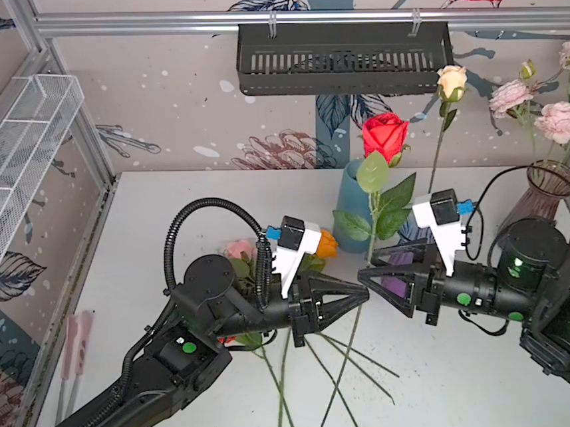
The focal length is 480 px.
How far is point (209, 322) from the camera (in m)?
0.548
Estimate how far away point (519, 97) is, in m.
0.905
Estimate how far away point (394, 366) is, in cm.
91.5
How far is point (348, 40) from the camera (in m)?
0.980
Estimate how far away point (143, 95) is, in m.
1.111
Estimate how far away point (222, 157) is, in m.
1.276
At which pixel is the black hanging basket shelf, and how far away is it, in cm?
(322, 56), 110.3 cm
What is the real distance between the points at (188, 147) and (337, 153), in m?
0.386
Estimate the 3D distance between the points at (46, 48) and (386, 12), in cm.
69.6
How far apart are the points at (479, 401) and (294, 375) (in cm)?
33.8
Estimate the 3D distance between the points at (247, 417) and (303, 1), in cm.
80.1
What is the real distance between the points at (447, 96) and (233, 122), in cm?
57.7
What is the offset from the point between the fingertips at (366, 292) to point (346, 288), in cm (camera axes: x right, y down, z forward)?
-2.7, -0.7, -1.4
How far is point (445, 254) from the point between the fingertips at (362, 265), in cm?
10.9
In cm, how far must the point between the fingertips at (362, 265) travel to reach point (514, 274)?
18.2
